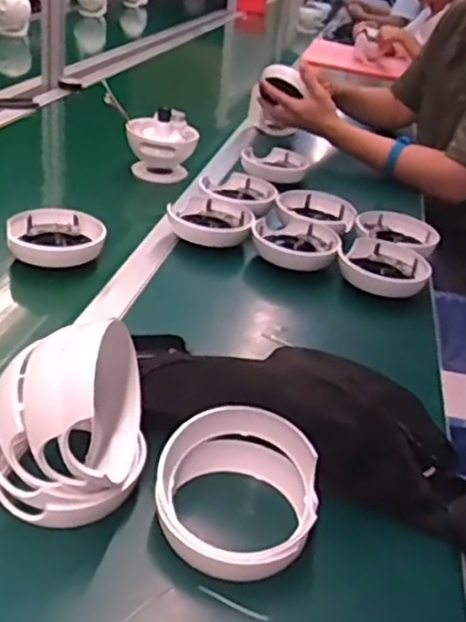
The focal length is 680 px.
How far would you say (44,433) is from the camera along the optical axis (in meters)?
0.44

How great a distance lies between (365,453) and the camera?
20.72 inches

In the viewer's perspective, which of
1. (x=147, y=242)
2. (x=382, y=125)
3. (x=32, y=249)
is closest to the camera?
(x=32, y=249)

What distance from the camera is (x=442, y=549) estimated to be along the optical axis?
51.4 centimetres

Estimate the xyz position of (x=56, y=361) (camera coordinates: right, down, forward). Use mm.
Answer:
(-120, 34, 460)

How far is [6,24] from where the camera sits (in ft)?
6.88

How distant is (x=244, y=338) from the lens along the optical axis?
2.467 feet

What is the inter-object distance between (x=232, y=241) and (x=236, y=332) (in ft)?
0.60

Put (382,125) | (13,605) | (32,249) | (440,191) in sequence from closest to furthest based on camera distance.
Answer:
(13,605) < (32,249) < (440,191) < (382,125)

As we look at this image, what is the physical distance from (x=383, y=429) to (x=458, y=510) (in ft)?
0.26

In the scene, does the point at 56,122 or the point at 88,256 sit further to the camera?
the point at 56,122

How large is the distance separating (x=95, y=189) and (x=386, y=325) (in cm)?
113.2

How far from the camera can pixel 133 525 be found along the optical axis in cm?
49.8

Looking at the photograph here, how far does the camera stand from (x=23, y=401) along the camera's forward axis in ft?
1.48

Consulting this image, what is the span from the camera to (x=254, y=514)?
538 millimetres

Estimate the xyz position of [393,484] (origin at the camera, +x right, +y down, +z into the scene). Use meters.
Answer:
(0.124, 0.134, 0.527)

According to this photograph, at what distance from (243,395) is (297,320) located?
0.26 m

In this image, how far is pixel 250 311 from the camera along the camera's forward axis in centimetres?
80.6

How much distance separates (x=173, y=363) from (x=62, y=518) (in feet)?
0.47

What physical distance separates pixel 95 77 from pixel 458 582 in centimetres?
188.1

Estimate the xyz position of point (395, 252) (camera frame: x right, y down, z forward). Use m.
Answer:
(0.216, -0.078, 0.898)

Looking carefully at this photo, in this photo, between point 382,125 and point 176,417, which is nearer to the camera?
point 176,417

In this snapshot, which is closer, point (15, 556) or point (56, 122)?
point (15, 556)
